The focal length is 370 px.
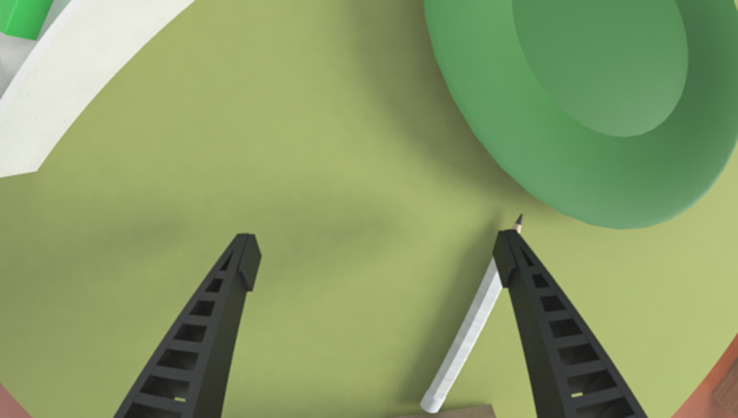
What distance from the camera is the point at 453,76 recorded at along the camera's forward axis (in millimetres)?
125

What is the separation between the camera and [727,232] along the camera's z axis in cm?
14.8

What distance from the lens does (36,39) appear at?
0.451 ft

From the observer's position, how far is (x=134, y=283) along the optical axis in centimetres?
16.6

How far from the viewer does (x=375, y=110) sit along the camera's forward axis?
0.146m

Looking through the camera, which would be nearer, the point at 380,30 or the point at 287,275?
the point at 380,30

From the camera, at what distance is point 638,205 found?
13.3cm

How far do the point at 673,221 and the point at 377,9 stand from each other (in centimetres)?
17.9

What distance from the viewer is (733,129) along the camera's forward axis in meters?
0.121

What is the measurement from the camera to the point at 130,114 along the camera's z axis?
0.491ft

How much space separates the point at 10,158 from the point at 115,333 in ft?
0.379

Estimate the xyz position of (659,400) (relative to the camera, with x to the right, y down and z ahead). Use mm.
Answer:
(194, 127, 171)

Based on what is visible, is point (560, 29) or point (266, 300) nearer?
point (560, 29)

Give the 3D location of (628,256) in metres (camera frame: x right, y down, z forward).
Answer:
(0.130, 0.024, 0.153)

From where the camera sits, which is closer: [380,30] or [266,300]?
[380,30]

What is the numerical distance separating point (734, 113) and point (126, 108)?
30.7cm

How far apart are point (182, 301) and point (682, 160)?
25.5 cm
